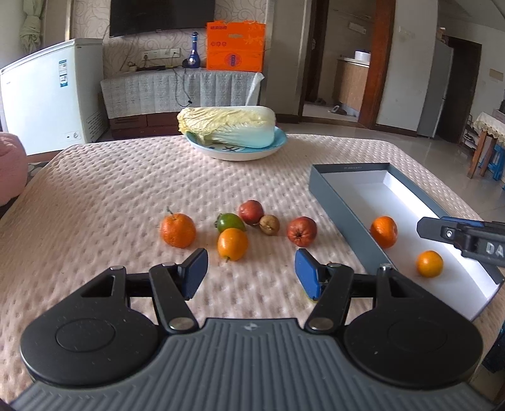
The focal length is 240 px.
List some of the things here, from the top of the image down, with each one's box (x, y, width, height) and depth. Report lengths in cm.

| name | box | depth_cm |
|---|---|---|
| black television | [110, 0, 105, 37] | 131.5 |
| orange gift box | [207, 21, 58, 51] | 139.8 |
| blue bottle | [187, 32, 13, 36] | 161.1 |
| blue plate | [186, 127, 101, 34] | 38.8 |
| red fruit | [238, 199, 26, 27] | 27.5 |
| orange fruit | [160, 213, 36, 35] | 23.6 |
| green fruit | [214, 213, 32, 20] | 26.0 |
| orange fruit | [370, 216, 28, 33] | 24.3 |
| red fruit | [287, 216, 30, 32] | 25.1 |
| orange fruit | [217, 228, 31, 33] | 23.1 |
| orange fruit | [416, 250, 27, 28] | 20.4 |

